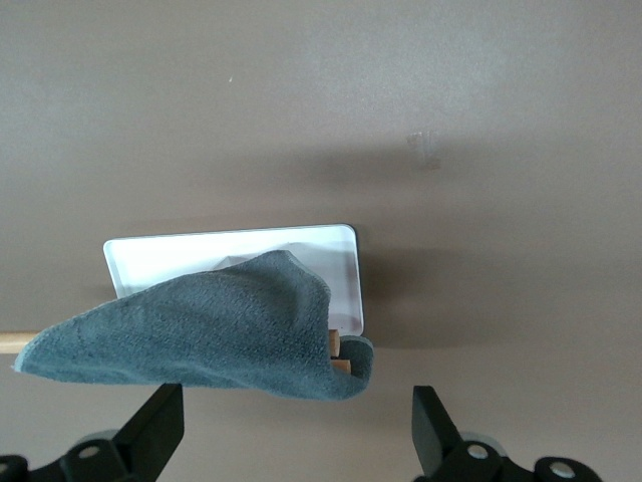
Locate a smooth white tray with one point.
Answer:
[230, 257]

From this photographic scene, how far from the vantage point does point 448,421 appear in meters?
0.122

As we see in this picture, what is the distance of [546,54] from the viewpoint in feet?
0.866

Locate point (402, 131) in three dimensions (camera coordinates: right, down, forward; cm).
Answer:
(6.0, -8.7, 29.5)

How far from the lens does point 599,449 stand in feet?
1.167

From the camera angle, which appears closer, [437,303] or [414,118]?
[414,118]

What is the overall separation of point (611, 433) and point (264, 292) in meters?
0.343

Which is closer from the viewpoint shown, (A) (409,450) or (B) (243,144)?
(B) (243,144)

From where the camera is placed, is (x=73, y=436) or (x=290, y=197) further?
(x=73, y=436)

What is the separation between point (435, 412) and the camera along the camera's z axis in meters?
0.127

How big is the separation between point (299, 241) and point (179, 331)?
5.28 inches

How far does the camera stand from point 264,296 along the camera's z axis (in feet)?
0.798

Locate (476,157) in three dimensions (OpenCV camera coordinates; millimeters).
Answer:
(115, -67, 292)

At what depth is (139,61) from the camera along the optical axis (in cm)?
31.1

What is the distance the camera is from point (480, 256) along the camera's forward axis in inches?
12.45

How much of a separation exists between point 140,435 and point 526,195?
292mm

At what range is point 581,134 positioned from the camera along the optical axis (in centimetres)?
27.6

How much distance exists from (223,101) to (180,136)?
4.9cm
